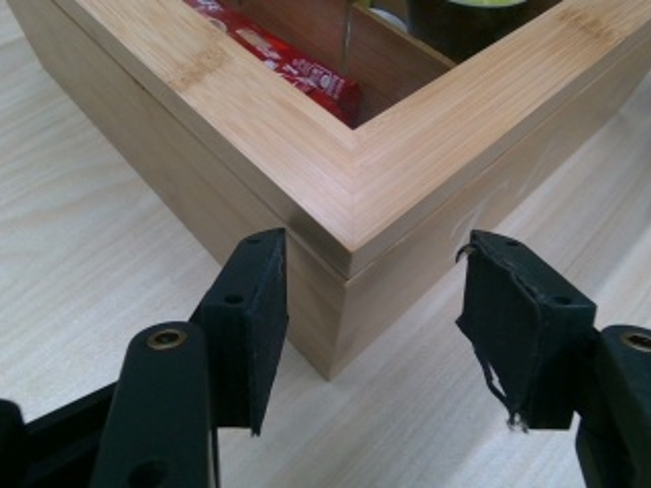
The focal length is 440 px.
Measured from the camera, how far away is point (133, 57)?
10.2 cm

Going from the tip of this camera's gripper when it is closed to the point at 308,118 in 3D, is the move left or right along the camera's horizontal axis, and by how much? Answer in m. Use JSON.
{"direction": "left", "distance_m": 0.018}

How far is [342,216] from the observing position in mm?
95

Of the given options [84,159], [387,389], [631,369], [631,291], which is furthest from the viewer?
[84,159]

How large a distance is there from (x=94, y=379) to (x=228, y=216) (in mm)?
82

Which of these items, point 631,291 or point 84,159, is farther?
point 84,159

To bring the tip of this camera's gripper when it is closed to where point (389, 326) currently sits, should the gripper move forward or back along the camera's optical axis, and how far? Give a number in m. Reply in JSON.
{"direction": "forward", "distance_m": 0.055}

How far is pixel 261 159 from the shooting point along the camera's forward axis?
0.086 metres

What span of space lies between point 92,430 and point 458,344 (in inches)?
5.25

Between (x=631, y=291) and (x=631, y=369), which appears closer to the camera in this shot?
(x=631, y=369)

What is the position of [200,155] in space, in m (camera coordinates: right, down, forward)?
(-0.030, -0.021, 0.107)

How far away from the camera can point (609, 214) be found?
0.205m

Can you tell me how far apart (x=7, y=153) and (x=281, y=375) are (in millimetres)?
168

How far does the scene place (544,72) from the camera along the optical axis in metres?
0.111

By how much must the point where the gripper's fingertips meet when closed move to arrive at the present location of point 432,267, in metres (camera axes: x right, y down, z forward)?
(0.023, 0.001, 0.038)

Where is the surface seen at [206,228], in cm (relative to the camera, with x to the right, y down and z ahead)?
(-4.4, -0.6, 16.5)

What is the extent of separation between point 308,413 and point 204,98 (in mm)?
109

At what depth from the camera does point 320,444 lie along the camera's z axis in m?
0.147

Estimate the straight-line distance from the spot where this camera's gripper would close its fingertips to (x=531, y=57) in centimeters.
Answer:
7.0

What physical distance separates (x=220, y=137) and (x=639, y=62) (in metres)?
0.196

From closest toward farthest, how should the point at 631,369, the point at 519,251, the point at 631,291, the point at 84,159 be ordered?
the point at 631,369
the point at 519,251
the point at 631,291
the point at 84,159

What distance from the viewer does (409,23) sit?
0.171 m

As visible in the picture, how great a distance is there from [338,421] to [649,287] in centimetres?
14.5

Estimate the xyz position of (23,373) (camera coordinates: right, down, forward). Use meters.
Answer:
(-0.104, 0.045, 0.156)

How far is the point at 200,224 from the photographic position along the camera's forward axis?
169 mm

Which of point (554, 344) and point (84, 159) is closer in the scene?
point (554, 344)

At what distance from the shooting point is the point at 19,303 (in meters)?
0.170
